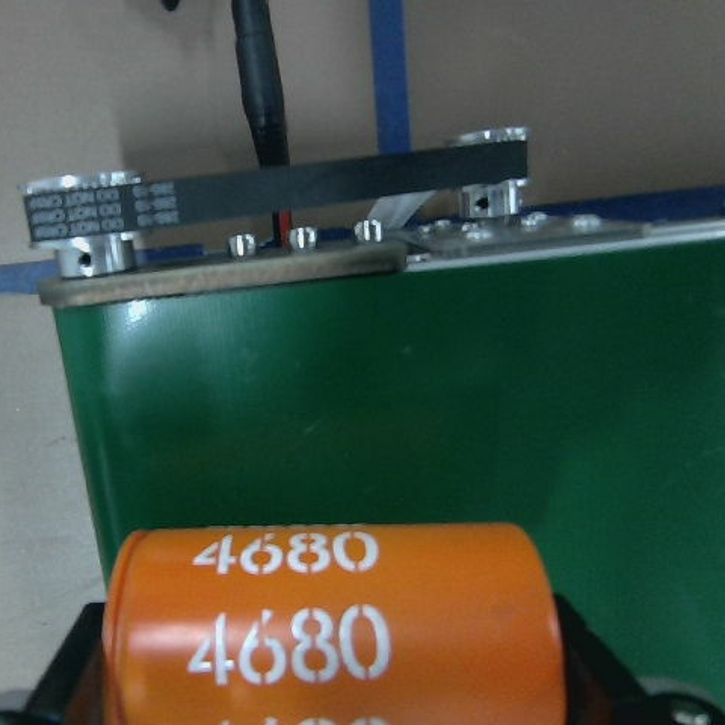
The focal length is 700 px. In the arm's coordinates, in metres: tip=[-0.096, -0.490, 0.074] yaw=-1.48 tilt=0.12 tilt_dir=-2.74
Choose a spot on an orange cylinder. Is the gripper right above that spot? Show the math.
Orange cylinder: at (310, 626)
Where the gripper would land: (291, 479)
Gap right in the picture ≈ -0.004 m
Gap up in the picture ≈ 0.019 m (as if seen from straight overhead; perspective puts the point's pixel below the landing spot)
Picture right, in the arm's axes = (cos(yaw), sin(yaw)) = (cos(-1.48), sin(-1.48)) = (0.091, -0.996)
Picture up, in the arm's axes = (-sin(yaw), cos(yaw)) = (0.996, 0.091)
Move = gap right × picture right + gap up × picture up = -0.004 × (0.091, -0.996) + 0.019 × (0.996, 0.091) = (0.019, 0.006) m
Target = tip + move = (-0.096, -0.490) + (0.019, 0.006) = (-0.077, -0.484) m
Distance to move = √(0.019² + 0.006²) = 0.01992 m
Lined up (within 0.02 m)? 0.01992 < 0.02, so yes
